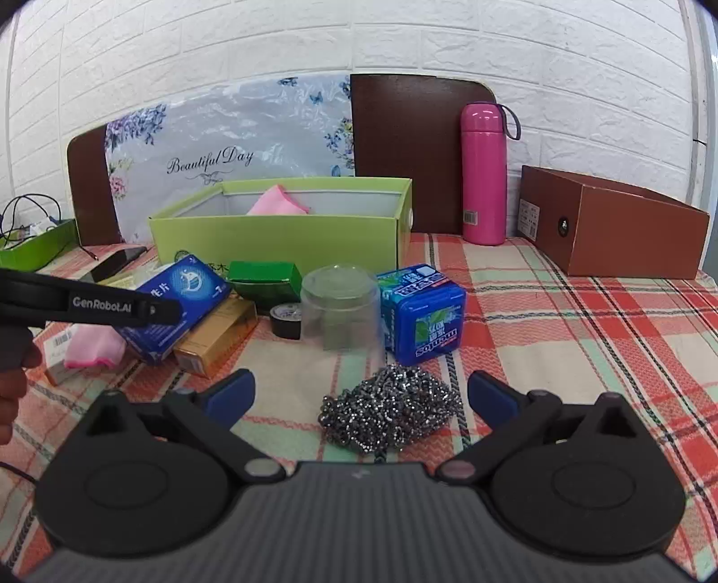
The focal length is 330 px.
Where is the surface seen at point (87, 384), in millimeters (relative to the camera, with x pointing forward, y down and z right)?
(203, 79, -229)

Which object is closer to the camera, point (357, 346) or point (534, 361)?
point (357, 346)

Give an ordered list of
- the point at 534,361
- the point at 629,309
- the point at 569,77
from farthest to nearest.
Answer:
the point at 569,77 → the point at 629,309 → the point at 534,361

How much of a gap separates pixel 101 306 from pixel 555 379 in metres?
0.285

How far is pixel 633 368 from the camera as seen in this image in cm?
20.5

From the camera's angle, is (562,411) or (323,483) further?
(562,411)

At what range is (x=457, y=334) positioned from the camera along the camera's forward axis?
243 millimetres

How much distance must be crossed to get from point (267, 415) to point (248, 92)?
0.459 meters

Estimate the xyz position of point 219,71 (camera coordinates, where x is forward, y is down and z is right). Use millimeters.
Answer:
(428, -363, -232)

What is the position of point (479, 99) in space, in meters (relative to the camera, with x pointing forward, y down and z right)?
(0.405, -0.278, 0.174)

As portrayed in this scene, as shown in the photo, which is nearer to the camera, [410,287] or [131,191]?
[410,287]

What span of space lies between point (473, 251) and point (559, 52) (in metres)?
0.381

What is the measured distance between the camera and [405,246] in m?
0.355

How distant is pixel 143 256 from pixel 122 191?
0.180 meters

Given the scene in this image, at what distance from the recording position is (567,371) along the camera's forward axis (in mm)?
217

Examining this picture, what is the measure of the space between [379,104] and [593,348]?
0.408 metres

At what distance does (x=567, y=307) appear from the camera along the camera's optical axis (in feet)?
0.952

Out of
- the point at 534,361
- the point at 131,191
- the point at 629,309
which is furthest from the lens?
the point at 131,191

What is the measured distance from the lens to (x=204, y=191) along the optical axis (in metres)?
0.413

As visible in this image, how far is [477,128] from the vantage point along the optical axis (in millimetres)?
379

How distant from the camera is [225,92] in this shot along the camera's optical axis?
0.426m

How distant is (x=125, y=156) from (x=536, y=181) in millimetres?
694

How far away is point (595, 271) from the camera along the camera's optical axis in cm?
33.2
